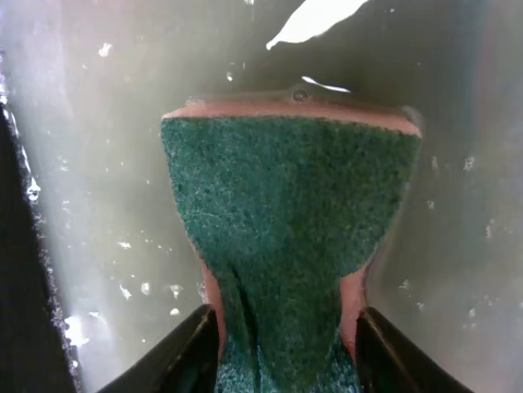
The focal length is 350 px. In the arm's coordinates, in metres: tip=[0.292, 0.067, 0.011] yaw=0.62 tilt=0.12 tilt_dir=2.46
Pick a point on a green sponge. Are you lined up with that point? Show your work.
Green sponge: pixel (290, 181)
Spot straight below the gripper: (284, 325)
Error right in the picture ≈ 0.001 m
Error up in the picture ≈ 0.042 m
Picture right, in the arm's axes = (cos(yaw), sin(yaw)) = (cos(0.62), sin(0.62)) = (0.814, 0.581)
Picture up, in the arm's axes = (-sin(yaw), cos(yaw)) = (-0.581, 0.814)
Move = error right × picture right + error up × picture up = 0.001 × (0.814, 0.581) + 0.042 × (-0.581, 0.814) = (-0.024, 0.035) m
Target = tip + move = (0.292, 0.067) + (-0.024, 0.035) = (0.268, 0.102) m
Length of the move = √((-0.024)² + 0.035²) = 0.042 m
Lined up (within 0.02 m)? 0.042 ≥ 0.02, so no
